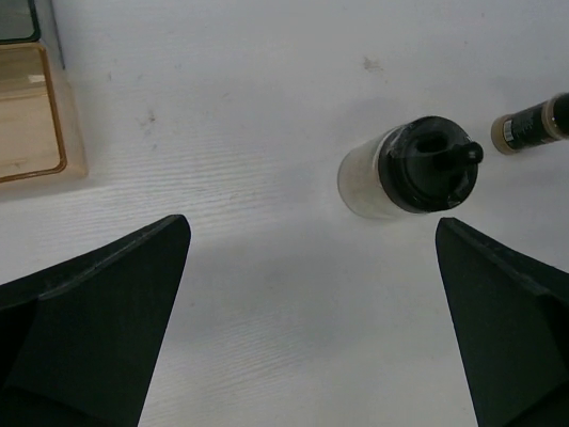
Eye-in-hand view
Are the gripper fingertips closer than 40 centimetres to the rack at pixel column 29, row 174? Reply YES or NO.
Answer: YES
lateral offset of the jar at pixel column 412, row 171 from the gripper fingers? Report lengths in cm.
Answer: Roughly 6 centimetres to the right.
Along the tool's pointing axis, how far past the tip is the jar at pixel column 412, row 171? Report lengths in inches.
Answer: Around 3 inches forward.
